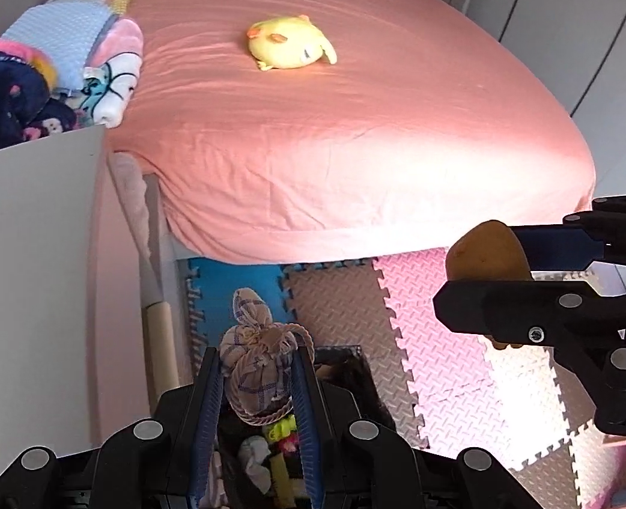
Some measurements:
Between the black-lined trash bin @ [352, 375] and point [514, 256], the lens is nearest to point [514, 256].
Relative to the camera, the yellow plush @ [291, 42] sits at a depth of 79.0 cm.
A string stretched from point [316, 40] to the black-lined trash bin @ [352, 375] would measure 80.3 cm.
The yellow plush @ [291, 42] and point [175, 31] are 39.9 cm apart.
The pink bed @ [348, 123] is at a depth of 77.5 cm.
